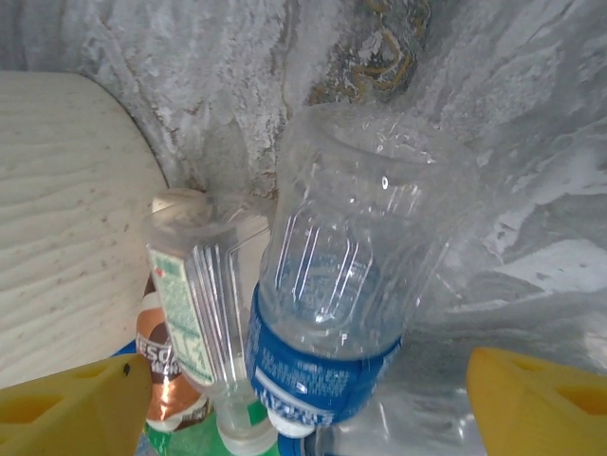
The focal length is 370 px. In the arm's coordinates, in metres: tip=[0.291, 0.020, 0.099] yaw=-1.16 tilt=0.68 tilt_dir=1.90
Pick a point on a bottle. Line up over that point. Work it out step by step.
Bottle: pixel (376, 187)
Going straight down, the gripper lands at: (376, 304)
Error right in the image ≈ -0.001 m
Error up in the image ≈ 0.040 m
Image right, in the arm's axes = (cos(yaw), sin(yaw)) = (cos(-1.16), sin(-1.16)) = (0.399, -0.917)
Image up, in the arm's axes = (-sin(yaw), cos(yaw)) = (0.917, 0.399)
Move = error right · image right + error up · image up = -0.001 · (0.399, -0.917) + 0.040 · (0.917, 0.399) = (0.036, 0.017) m
Goal = tip + move = (0.291, 0.020) + (0.036, 0.017) = (0.327, 0.037) m
Distance to move = √(0.036² + 0.017²) = 0.040 m
Lined up before the move (within 0.02 m)? 0.040 ≥ 0.02, so no
